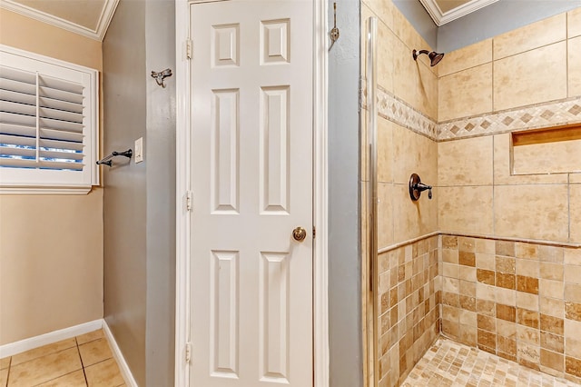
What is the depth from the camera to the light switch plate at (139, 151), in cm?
134.6
